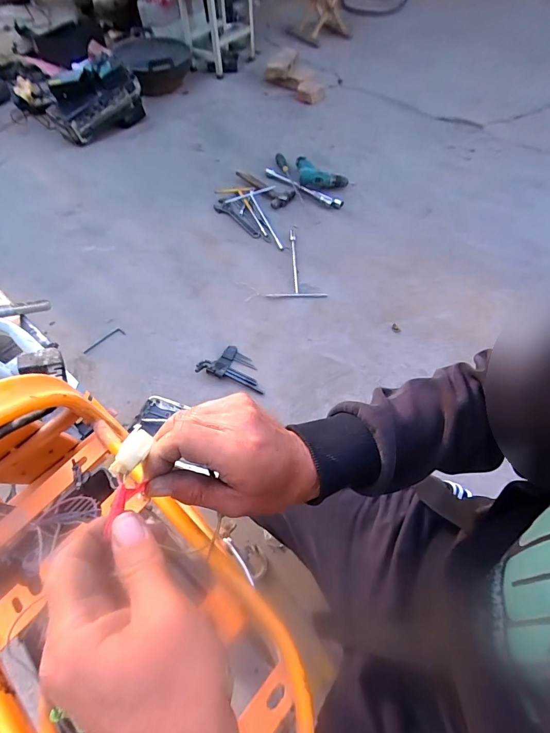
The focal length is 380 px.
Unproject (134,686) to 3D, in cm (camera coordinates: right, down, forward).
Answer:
(-6.2, 14.0, 16.5)

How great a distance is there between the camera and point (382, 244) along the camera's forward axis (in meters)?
1.193

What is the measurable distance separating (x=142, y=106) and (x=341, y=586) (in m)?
1.853

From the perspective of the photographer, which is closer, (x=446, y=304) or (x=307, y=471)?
(x=307, y=471)

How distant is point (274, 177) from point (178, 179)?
1.154ft

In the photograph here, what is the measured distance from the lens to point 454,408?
33.6cm

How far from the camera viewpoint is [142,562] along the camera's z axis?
20.3 centimetres

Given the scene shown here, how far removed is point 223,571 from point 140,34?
2438 millimetres

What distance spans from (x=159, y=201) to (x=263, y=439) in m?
1.328

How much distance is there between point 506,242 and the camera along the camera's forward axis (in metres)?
1.244

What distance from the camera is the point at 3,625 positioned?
10.64 inches

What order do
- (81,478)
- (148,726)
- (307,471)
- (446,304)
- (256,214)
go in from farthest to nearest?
1. (256,214)
2. (446,304)
3. (81,478)
4. (307,471)
5. (148,726)

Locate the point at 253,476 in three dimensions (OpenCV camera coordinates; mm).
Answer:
(-14, 71, 242)

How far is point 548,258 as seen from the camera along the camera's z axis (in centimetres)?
121.3

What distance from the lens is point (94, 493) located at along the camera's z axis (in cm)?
32.0

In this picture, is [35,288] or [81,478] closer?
[81,478]

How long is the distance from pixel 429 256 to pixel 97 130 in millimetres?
1375

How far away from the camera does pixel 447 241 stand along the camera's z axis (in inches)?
48.12

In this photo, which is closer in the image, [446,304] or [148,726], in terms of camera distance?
[148,726]

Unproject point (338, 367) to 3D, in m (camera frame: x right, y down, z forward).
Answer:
(0.163, 0.002, 0.979)

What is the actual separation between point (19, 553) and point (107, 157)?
1558mm

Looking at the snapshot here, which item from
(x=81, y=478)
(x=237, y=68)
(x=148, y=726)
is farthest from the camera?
(x=237, y=68)

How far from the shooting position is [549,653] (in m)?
0.227
